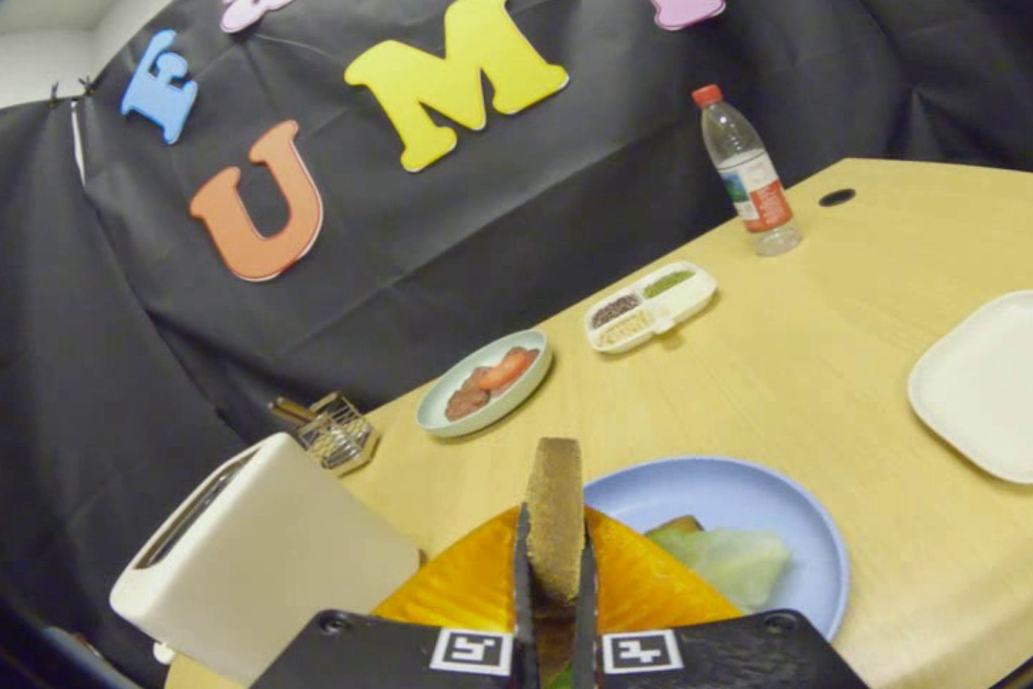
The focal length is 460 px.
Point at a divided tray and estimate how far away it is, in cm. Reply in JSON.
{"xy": [695, 285], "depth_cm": 55.9}
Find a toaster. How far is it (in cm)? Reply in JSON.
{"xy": [262, 564], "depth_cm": 15.9}
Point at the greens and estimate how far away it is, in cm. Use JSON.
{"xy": [733, 558], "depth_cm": 16.9}
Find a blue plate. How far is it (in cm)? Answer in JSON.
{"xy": [787, 504], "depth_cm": 19.7}
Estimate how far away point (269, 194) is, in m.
0.775
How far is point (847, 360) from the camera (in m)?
0.299
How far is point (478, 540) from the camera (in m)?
0.113
